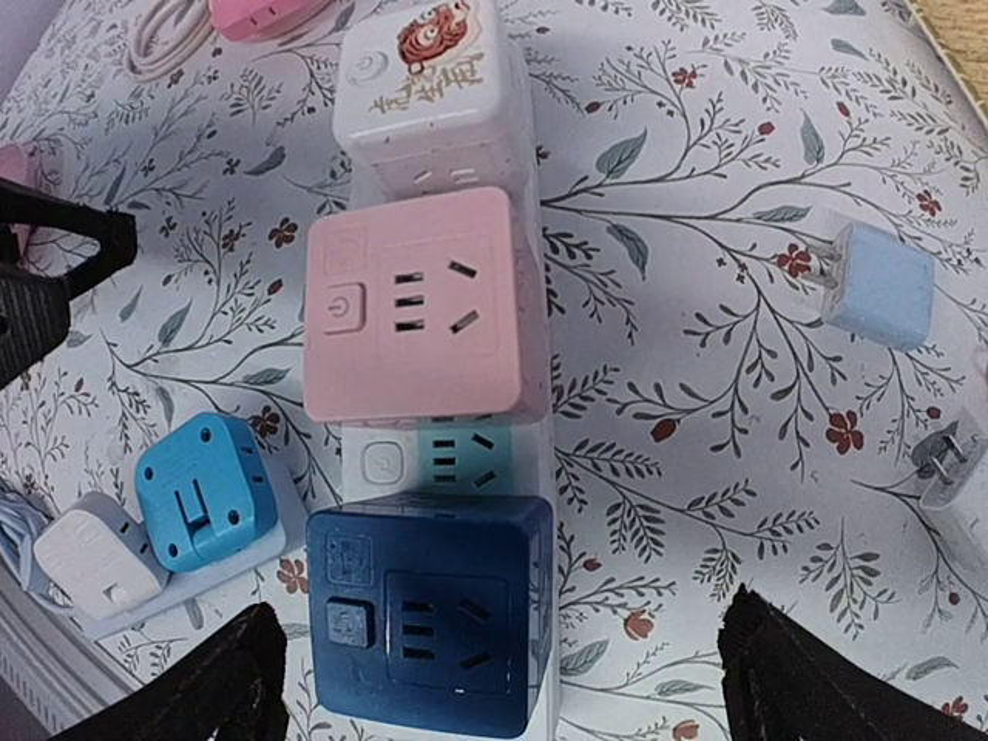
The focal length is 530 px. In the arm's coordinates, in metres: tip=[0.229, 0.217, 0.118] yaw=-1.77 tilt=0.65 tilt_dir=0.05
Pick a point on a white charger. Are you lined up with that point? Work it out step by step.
White charger: at (94, 551)
Spot straight below the gripper: (521, 608)
Offset right in the image ≈ -0.193 m
Offset up in the image ≈ -0.008 m, ignoring height (the point only appears above the landing spot because of the viewpoint)
Image right, in the arm's axes = (cos(yaw), sin(yaw)) = (cos(-1.77), sin(-1.77)) = (-0.198, -0.980)
Image up, in the arm's axes = (-sin(yaw), cos(yaw)) = (0.980, -0.198)
Move = offset right * image right + offset up * image up = -0.193 * (-0.198, -0.980) + (-0.008) * (0.980, -0.198) = (0.030, 0.191) m
New position = tip + move = (0.229, 0.217) + (0.030, 0.191) = (0.259, 0.408) m
Length of the move = sqrt(0.030^2 + 0.191^2) = 0.193 m
Lined up (within 0.02 m)? 0.193 >= 0.02, so no
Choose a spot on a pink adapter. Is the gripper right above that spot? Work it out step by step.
Pink adapter: at (423, 323)
Spot straight below the gripper: (521, 608)
Offset right in the image ≈ -0.022 m
Offset up in the image ≈ 0.070 m
Image right, in the arm's axes = (cos(yaw), sin(yaw)) = (cos(-1.77), sin(-1.77)) = (-0.198, -0.980)
Image up, in the arm's axes = (-sin(yaw), cos(yaw)) = (0.980, -0.198)
Move = offset right * image right + offset up * image up = -0.022 * (-0.198, -0.980) + 0.070 * (0.980, -0.198) = (0.073, 0.008) m
New position = tip + move = (0.229, 0.217) + (0.073, 0.008) = (0.302, 0.225) m
Length of the move = sqrt(0.073^2 + 0.008^2) = 0.073 m
Lined up (within 0.02 m)? 0.073 >= 0.02, so no
